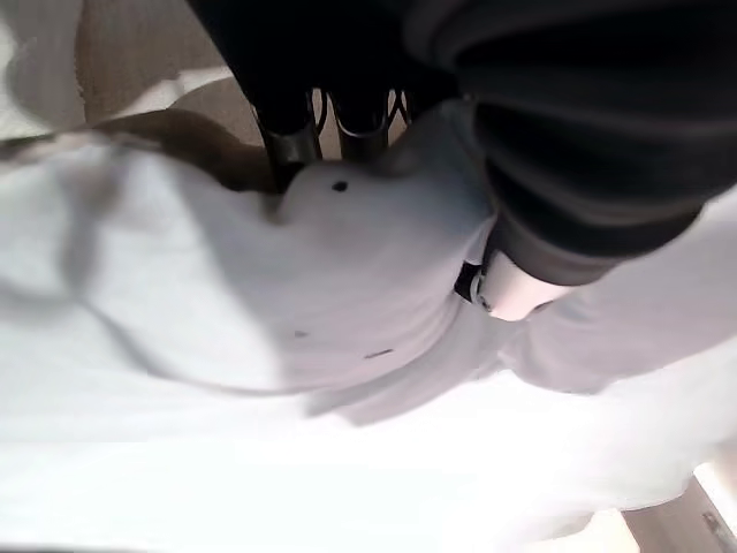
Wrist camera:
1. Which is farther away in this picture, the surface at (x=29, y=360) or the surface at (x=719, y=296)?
surface at (x=719, y=296)
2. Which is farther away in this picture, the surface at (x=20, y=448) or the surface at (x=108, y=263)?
surface at (x=20, y=448)
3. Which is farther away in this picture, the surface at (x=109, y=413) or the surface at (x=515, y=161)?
surface at (x=109, y=413)
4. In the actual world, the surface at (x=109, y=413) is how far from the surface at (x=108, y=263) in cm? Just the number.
7
